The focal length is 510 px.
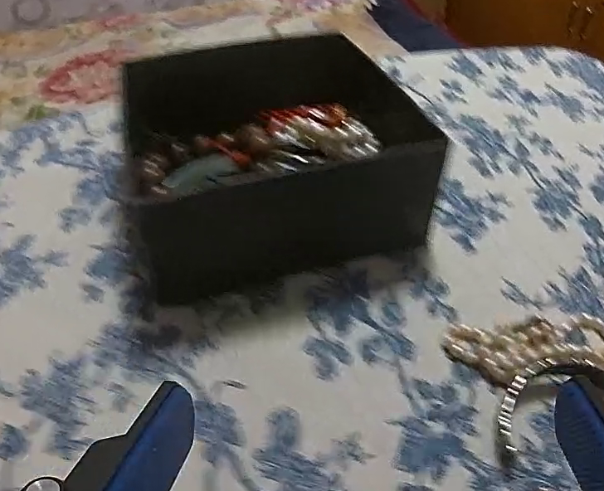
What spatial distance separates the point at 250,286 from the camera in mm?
217

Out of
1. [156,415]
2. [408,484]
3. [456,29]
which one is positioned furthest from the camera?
[456,29]

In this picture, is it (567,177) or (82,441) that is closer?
(82,441)

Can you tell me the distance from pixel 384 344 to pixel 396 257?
1.92 inches

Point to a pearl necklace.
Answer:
[531,343]

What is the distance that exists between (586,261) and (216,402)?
7.38 inches

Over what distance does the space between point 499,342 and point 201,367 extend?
0.117m

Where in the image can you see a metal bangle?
[512,414]

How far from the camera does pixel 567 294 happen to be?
21.3 cm

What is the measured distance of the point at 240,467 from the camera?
0.160m

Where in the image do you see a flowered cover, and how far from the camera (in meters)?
[62,48], 1.141 meters

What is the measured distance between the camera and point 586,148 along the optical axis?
30.4 cm

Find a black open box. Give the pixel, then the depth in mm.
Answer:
[286,214], 193 mm

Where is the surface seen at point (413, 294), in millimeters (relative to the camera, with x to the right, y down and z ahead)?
(47, 21, 214)

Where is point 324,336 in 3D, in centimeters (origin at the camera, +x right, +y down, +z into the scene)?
(0.9, 3.6, 19.9)

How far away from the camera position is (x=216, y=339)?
0.197m

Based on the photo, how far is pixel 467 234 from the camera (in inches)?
9.52

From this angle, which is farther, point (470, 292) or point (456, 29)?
point (456, 29)

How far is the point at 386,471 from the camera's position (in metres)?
0.158

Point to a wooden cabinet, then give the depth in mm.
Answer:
(593, 15), 1221 mm

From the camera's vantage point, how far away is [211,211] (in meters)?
0.180

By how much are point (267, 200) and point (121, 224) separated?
9.9 cm
